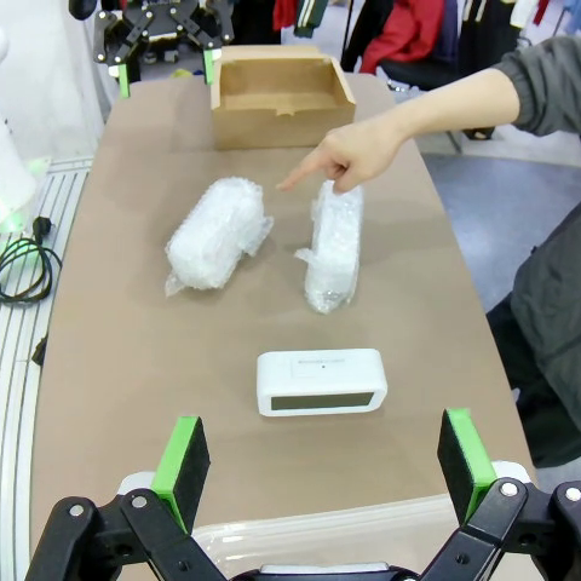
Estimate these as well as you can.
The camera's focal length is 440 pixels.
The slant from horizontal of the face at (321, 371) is 1 deg.
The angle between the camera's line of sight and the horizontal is 56 deg.
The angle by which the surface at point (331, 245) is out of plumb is 85 deg.
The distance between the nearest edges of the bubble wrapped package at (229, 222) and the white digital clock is 129mm.
